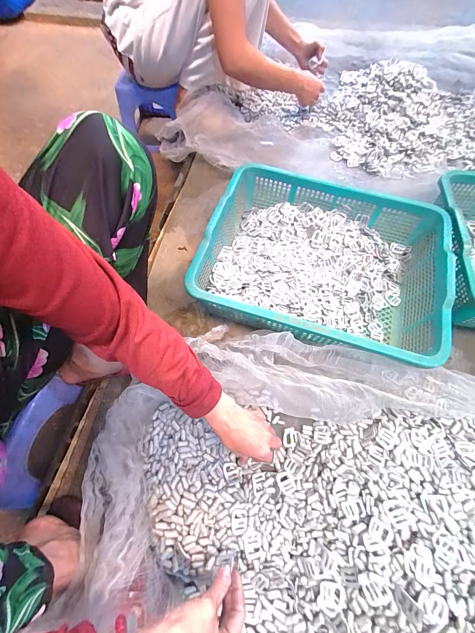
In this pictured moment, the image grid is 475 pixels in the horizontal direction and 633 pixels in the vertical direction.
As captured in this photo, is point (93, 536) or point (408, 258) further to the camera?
point (408, 258)

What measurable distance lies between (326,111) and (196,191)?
604mm

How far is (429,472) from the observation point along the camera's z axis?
0.44 meters

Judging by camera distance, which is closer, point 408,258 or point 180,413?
point 180,413

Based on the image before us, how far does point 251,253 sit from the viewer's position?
636mm

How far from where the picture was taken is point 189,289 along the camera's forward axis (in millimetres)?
502

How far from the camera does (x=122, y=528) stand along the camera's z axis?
13.93 inches

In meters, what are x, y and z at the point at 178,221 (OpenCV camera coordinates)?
(-0.155, -0.250, 0.728)

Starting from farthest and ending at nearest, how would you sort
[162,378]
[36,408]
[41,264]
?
[36,408], [162,378], [41,264]

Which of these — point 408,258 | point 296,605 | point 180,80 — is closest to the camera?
point 296,605

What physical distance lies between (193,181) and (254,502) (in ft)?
2.63

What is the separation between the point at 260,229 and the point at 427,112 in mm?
717

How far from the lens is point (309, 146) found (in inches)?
35.36

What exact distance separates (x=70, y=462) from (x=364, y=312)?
25.93 inches

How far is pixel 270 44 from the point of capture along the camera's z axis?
1016mm

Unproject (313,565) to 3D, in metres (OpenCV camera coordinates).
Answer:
(0.110, 0.359, 0.400)

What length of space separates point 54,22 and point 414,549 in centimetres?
255.2

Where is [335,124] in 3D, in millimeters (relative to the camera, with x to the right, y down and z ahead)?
(344, -676, 978)

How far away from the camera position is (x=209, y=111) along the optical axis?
83.1 centimetres

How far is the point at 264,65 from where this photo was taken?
0.74 meters

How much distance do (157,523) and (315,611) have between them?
25.4 centimetres

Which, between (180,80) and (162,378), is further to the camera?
(180,80)

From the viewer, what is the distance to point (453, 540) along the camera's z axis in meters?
0.38
